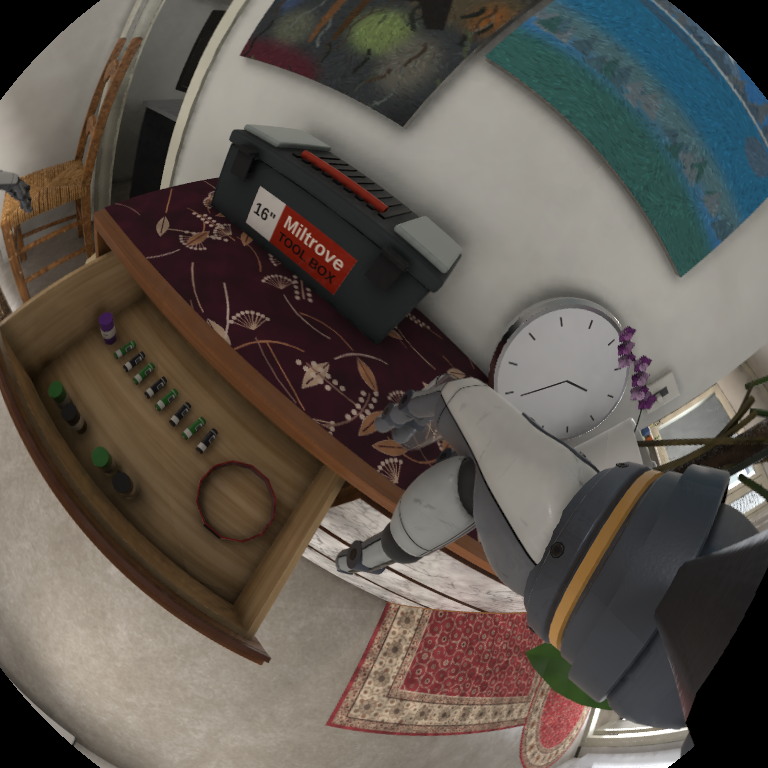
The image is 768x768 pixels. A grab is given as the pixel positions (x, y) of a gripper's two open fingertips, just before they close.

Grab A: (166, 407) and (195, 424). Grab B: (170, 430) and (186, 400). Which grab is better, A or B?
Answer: B

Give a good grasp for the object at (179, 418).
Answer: [[165, 423], [195, 408]]

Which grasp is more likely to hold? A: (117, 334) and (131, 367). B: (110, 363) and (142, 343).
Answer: B

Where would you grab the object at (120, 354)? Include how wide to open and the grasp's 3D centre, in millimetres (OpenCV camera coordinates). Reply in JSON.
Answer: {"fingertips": [[110, 361], [140, 342]], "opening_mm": 72, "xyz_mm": [-474, -59, 375]}

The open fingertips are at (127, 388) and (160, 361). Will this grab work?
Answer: Yes

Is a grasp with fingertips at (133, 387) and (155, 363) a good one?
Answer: Yes

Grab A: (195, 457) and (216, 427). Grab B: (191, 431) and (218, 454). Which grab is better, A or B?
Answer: A

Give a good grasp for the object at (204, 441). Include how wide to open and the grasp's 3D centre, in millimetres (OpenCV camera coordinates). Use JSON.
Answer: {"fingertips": [[194, 455], [219, 429]], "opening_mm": 67, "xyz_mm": [-296, 97, 412]}

